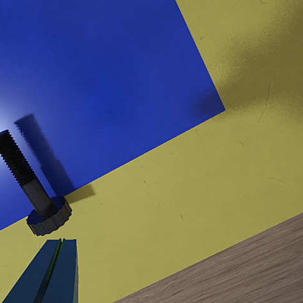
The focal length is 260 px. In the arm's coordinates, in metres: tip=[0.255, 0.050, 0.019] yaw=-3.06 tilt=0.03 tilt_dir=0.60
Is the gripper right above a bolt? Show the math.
Bolt: pixel (33, 189)
Going straight down, the gripper lands at: (91, 159)
Gap right in the image ≈ -0.045 m
Gap up in the image ≈ -0.015 m
Image right, in the arm's axes = (cos(yaw), sin(yaw)) = (cos(-3.06), sin(-3.06)) = (-0.997, -0.082)
Image up, in the arm's axes = (-sin(yaw), cos(yaw)) = (0.082, -0.997)
Move = gap right × image right + gap up × image up = -0.045 × (-0.997, -0.082) + (-0.015) × (0.082, -0.997) = (0.044, 0.019) m
Goal = tip + move = (0.255, 0.050) + (0.044, 0.019) = (0.299, 0.069) m
Length of the move = √(0.044² + 0.019²) = 0.048 m
Lined up (within 0.02 m)? 0.048 ≥ 0.02, so no
